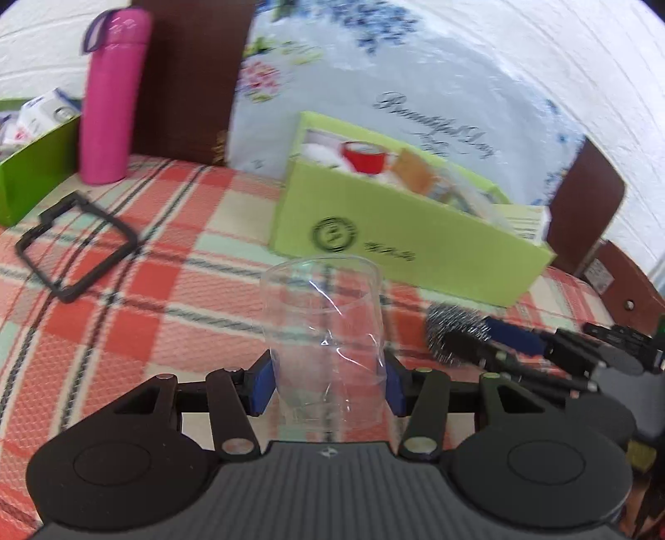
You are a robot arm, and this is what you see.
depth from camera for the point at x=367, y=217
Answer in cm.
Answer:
23.3 cm
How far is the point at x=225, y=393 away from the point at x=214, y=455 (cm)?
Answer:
2.7 cm
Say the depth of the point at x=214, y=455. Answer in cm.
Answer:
5.7 cm
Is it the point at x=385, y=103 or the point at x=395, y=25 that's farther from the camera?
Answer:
The point at x=385, y=103
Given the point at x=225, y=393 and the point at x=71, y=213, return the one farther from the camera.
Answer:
The point at x=71, y=213
